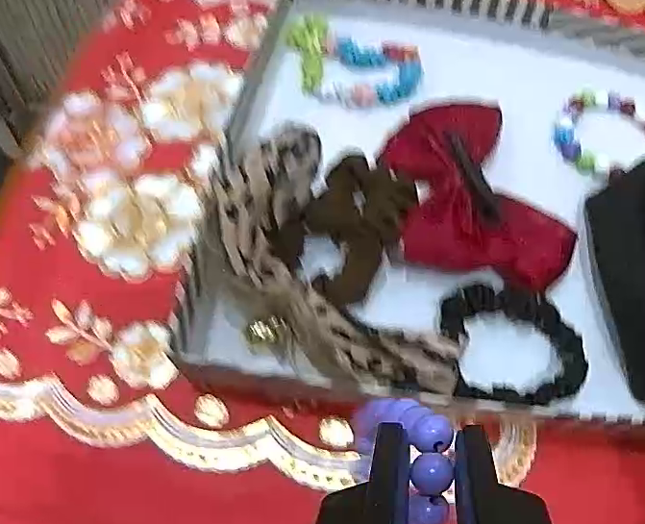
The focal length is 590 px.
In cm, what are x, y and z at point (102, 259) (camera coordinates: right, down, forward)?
(-10.5, -0.3, 26.7)

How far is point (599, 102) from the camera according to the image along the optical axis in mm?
302

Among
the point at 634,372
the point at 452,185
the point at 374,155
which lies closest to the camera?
the point at 634,372

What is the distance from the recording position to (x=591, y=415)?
0.20 metres

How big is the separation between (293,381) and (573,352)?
0.12m

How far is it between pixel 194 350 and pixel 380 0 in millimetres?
219

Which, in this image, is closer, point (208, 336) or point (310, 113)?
point (208, 336)

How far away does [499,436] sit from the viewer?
9.02 inches

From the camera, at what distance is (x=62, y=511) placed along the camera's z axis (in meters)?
0.22

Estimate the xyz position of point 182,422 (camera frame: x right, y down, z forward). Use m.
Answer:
(-0.060, 0.065, 0.235)

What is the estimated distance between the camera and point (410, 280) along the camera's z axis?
0.849ft

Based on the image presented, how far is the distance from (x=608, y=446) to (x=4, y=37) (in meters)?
1.21

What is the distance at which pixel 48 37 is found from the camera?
3.263ft

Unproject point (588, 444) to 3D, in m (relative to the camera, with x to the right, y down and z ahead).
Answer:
(0.112, 0.078, 0.226)

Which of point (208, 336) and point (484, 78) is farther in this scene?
point (484, 78)

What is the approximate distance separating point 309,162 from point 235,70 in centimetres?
13.0

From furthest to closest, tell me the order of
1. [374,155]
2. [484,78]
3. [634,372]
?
[484,78]
[374,155]
[634,372]

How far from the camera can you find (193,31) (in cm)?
33.4

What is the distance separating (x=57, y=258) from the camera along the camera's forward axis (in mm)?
264

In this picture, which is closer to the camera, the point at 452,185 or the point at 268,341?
the point at 268,341

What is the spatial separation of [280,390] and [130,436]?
0.229 feet

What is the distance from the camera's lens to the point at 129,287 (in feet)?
0.86

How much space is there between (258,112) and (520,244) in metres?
0.14
